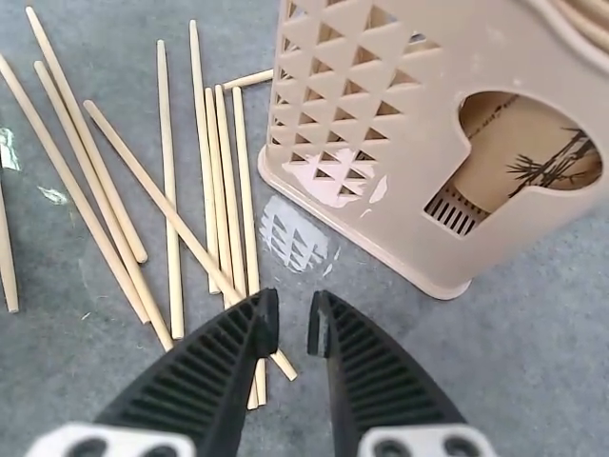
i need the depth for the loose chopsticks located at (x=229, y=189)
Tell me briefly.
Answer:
Looks like 24.7cm.
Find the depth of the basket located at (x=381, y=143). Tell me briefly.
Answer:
Estimated at 18.0cm.
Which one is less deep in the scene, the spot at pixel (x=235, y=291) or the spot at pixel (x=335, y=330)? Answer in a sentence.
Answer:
The closer one is the spot at pixel (x=335, y=330).
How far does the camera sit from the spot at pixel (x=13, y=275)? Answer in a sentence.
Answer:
It's 20.9cm away.
